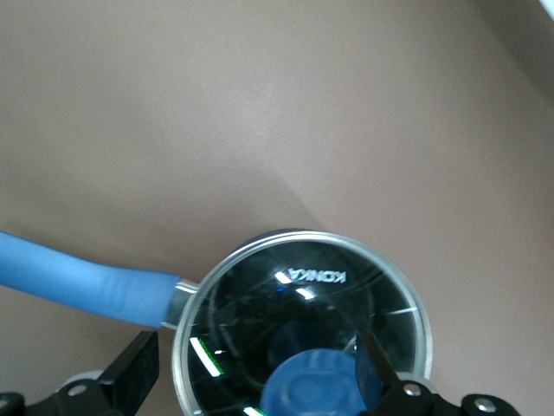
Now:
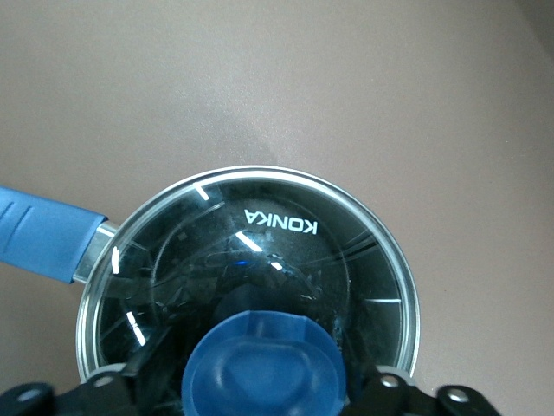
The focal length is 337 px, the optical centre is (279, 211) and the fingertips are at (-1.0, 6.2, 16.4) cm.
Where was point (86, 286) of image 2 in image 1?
[176, 331]
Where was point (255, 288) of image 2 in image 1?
[299, 322]
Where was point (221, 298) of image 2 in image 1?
[274, 331]
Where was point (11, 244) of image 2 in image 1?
[121, 308]
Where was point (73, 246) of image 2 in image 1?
[161, 303]
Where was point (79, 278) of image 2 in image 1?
[168, 325]
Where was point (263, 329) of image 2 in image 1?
[313, 363]
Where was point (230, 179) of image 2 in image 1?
[275, 242]
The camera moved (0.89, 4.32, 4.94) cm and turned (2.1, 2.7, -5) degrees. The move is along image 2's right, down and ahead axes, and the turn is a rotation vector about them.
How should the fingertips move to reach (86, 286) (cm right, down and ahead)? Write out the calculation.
In image 1: (176, 331)
Lens distortion: small
With the camera's turn undone = (176, 331) rotated by (-2.1, -2.7, 5) degrees = (146, 337)
Shift in x = 146 - 86 = 60 px
Pixels from centre = 146 - 279 = -133 px
Depth = (focal length · move right - pixels from centre · move ahead) / shift = (337 · 0.89 - (-133) · 4.94) / 60 = (299.93 - (-657.02)) / 60 = 956.95 / 60 = 15.9 cm
Right of the camera = (x - centre x) · depth / focal length = (86 - 279) · 15.9 / 337 = -9.1 cm
Down from the camera = (y - centre y) · depth / focal length = (286 - 211) · 15.9 / 337 = 3.5 cm
Offset = (right, down, depth) - fingertips = (-9.1, 3.5, 15.9) - (-1.0, 6.2, 16.4) = (-8.1, -2.7, -0.5) cm
Would closing now pinch that exact spot? no
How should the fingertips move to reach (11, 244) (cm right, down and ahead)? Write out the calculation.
In image 1: (121, 308)
Lens distortion: small
With the camera's turn undone = (121, 308) rotated by (-2.1, -2.7, 5) degrees = (91, 309)
Shift in x = 91 - 11 = 80 px
Pixels from centre = 91 - 279 = -188 px
Depth = (focal length · move right - pixels from centre · move ahead) / shift = (337 · 0.89 - (-188) · 4.94) / 80 = (299.93 - (-928.72)) / 80 = 1228.65 / 80 = 15.4 cm
Right of the camera ≈ -12.4 cm
Down from the camera ≈ 1.5 cm
Offset = (right, down, depth) - fingertips = (-12.4, 1.5, 15.4) - (-1.0, 6.2, 16.4) = (-11.4, -4.7, -1.0) cm
Would closing now pinch that exact spot? no
